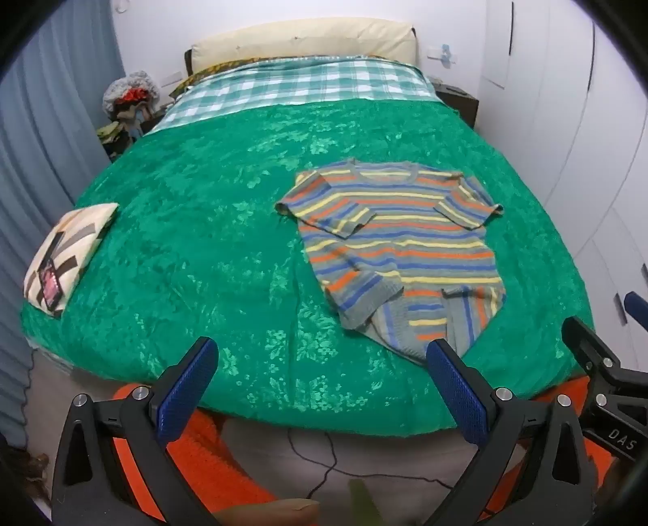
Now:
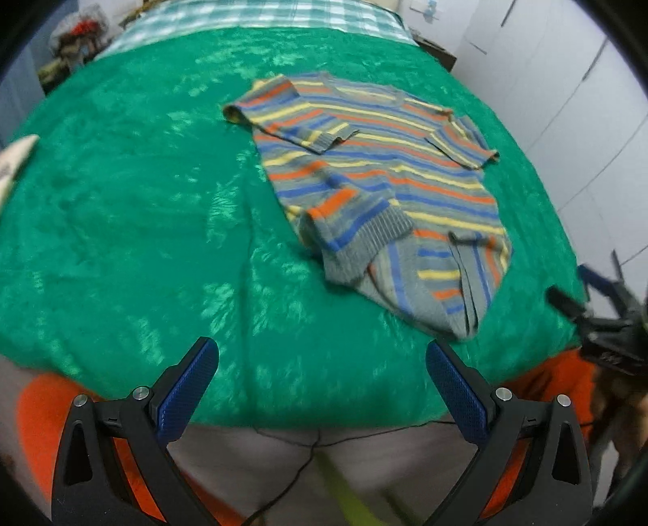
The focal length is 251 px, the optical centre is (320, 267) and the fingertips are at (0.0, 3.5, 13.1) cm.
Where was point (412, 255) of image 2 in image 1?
[403, 310]
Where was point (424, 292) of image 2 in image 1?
[412, 336]
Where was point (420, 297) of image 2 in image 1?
[408, 339]
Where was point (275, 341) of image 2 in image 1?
[309, 365]
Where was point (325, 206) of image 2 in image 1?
[337, 283]
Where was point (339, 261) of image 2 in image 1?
[348, 316]
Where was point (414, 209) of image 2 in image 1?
[413, 274]
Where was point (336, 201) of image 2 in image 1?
[345, 280]
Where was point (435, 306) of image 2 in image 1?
[420, 345]
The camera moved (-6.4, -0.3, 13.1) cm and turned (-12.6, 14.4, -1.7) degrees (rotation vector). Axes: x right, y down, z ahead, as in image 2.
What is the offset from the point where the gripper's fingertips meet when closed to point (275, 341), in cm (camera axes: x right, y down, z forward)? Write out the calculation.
Same point in image 1: (309, 365)
Lens distortion: too large to triangulate
Estimated depth: about 20.9 cm
Right of the camera: about -3.9 cm
Down from the camera: about 6.5 cm
Offset = (right, down, depth) - fingertips = (-3.9, 6.5, 20.9) - (0.0, 3.5, 13.1) = (-3.9, 3.0, 7.8) cm
Is that point where the fingertips would close? no
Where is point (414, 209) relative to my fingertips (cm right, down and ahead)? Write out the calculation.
Same point in image 1: (413, 274)
Lens distortion: small
Corrected for the turn = (413, 274) rotated by (12.6, -14.4, 1.7) degrees = (347, 221)
Shift in x = 347 - 414 = -67 px
Pixels from centre = 347 - 320 = 27 px
Depth = (focal length * move right - pixels from centre * move ahead) / shift = (251 * (-6.4) - 27 * 13.1) / (-67) = (-1606.4 - 353.7) / (-67) = -1960.1 / (-67) = 29.3 cm
Right of the camera: about 11.9 cm
Down from the camera: about -7.3 cm
Offset = (right, down, depth) - fingertips = (11.9, -7.3, 29.3) - (0.0, 3.5, 13.1) = (11.9, -10.8, 16.2) cm
Is that point where the fingertips would close? no
